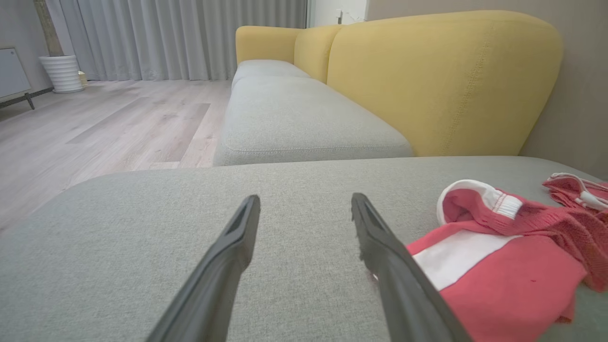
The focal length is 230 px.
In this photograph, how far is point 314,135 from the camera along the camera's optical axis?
62.6 cm

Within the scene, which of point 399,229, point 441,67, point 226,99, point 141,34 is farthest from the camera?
point 141,34

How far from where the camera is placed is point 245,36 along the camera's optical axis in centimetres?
243.5

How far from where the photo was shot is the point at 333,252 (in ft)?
0.79

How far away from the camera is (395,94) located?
813 millimetres

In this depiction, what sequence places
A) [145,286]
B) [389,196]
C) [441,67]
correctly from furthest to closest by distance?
1. [441,67]
2. [389,196]
3. [145,286]

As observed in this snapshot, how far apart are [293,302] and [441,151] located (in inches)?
24.92

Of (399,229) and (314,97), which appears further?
(314,97)

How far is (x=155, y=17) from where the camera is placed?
286.8 centimetres

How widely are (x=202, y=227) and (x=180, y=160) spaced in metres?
1.10

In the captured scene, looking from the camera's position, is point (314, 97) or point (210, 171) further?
point (314, 97)

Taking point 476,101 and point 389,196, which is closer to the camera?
point 389,196

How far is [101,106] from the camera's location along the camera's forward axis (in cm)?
199.6

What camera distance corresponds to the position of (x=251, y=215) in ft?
0.30

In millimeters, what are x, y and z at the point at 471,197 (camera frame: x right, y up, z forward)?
(161, -16, 219)

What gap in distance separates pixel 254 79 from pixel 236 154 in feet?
2.89

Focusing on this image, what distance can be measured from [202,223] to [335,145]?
16.45 inches

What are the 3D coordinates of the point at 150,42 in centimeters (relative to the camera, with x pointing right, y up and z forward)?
(-201.7, 182.0, 298.0)

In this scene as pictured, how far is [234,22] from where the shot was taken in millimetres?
3083

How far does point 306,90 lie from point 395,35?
0.41m

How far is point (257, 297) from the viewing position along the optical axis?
0.20 metres

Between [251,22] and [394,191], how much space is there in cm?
364.6

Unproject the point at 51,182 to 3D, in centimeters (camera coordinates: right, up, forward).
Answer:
(-111.1, -1.0, 96.8)
